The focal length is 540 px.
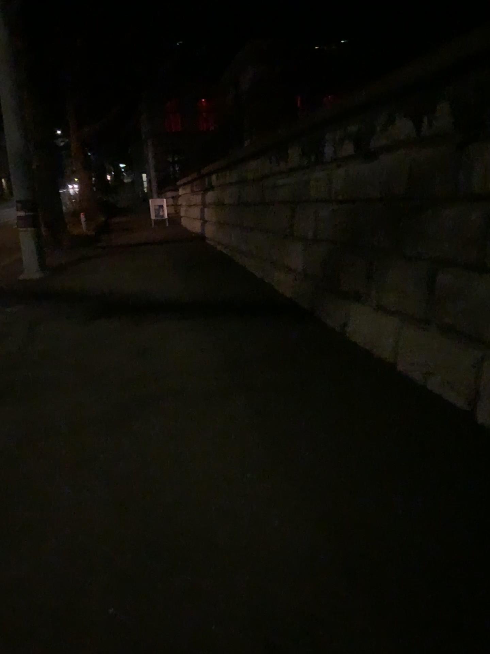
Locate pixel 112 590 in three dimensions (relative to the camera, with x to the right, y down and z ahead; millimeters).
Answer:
(-527, 1081, 2174)

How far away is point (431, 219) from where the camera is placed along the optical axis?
13.1 ft

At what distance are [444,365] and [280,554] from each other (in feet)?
6.88

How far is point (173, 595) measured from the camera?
212 centimetres

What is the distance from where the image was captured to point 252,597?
207 centimetres

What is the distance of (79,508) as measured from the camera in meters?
2.78

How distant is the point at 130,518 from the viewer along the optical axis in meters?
2.65

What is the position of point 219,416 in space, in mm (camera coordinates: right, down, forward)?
(-172, 678, 3816)

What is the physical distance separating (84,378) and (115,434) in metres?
1.32

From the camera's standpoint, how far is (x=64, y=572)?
2.31 m

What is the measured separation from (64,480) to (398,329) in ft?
9.27

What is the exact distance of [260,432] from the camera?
352 cm

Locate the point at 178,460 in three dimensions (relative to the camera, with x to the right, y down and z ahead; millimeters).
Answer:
(-388, 832, 3229)

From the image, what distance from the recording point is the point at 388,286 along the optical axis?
4.70 m

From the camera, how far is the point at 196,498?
280 centimetres
